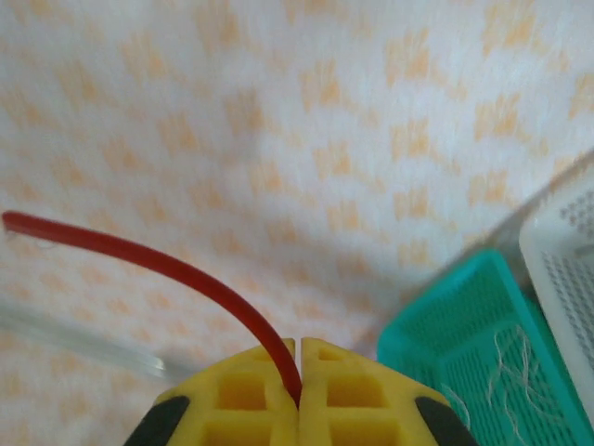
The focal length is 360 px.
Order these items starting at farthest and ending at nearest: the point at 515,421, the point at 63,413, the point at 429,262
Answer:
the point at 63,413, the point at 429,262, the point at 515,421

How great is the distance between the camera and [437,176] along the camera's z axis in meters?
0.451

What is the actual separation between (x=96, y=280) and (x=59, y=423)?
28.5 centimetres

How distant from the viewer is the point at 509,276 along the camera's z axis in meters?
0.434

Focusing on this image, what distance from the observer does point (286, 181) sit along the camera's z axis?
47.9cm

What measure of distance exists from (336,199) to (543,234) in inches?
9.98

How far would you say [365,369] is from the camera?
73 mm

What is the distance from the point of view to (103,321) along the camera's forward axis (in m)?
0.744

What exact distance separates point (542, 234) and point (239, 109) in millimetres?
388

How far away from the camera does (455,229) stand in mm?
502

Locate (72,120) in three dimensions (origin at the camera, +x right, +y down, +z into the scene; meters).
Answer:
(-0.286, -0.125, 0.452)

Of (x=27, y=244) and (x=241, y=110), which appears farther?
(x=27, y=244)

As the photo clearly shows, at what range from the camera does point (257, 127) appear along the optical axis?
17.05 inches

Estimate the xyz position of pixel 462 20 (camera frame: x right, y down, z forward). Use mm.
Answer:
(153, -188, 340)

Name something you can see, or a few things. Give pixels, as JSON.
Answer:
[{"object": "red cable", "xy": [167, 265]}]

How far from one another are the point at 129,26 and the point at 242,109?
0.140m

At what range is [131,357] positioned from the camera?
79.7cm

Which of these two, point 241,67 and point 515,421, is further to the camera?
point 515,421
